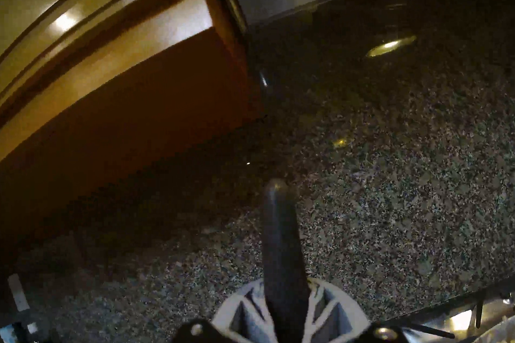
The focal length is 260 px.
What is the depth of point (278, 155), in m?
0.508
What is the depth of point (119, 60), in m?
0.240
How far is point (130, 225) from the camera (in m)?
0.551
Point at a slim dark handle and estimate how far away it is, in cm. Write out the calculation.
Location: (285, 283)
Endpoints: (264, 285), (306, 278)
Apparent size = √((306 − 264)² + (285 − 278)²) = 43 px
Actual size ≈ 1.7 cm
Depth = focal length × actual size ÷ apparent size = 260 × 1.7 ÷ 43 = 10.3 cm
